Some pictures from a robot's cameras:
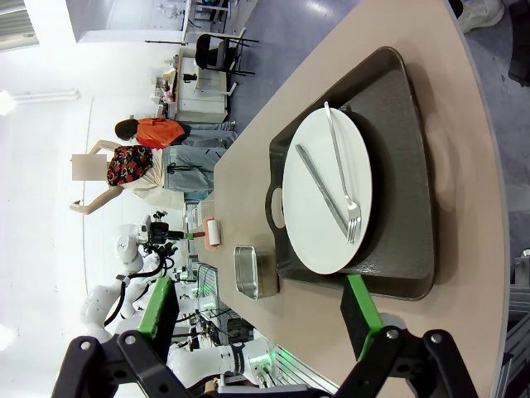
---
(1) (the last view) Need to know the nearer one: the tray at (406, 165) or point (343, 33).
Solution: the tray at (406, 165)
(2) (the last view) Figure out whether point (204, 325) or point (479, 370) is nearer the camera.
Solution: point (479, 370)
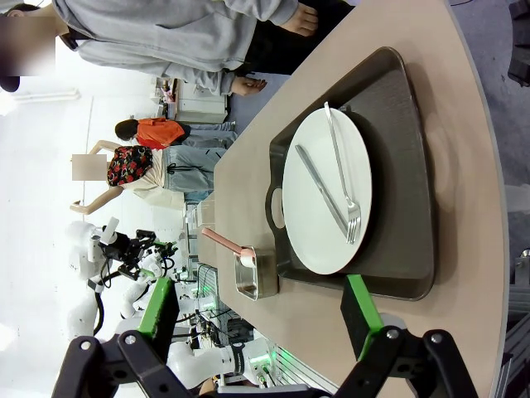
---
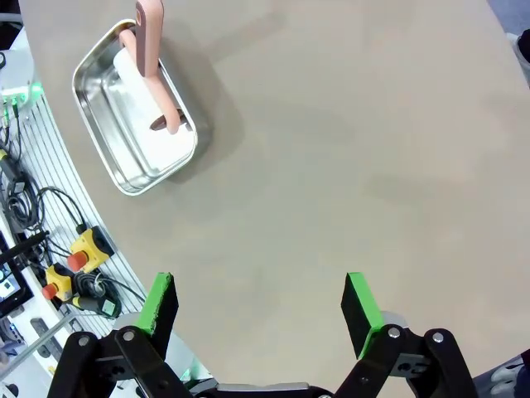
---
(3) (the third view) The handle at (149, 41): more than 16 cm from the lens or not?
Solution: yes
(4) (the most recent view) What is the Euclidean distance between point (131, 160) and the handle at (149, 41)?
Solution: 18.3 cm
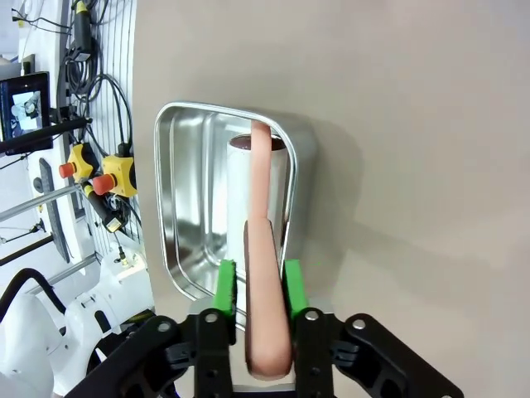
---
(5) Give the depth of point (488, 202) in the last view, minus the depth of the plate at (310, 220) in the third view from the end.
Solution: -34.1 cm
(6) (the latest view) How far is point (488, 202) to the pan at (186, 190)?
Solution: 25.3 cm
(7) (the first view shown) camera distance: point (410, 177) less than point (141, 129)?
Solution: yes
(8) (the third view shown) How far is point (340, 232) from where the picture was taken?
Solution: 33.5 cm
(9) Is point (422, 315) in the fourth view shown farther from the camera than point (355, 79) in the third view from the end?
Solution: no
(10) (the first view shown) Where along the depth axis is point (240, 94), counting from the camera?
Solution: 373.7 cm
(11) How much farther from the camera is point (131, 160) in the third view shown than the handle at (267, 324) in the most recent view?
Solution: 24.9 cm
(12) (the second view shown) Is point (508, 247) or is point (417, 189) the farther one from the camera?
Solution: point (417, 189)
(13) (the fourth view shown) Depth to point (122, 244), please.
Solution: 71.5 cm
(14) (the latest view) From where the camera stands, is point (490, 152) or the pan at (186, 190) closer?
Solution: point (490, 152)
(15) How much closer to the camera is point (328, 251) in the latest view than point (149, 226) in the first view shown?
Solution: 91.4 cm
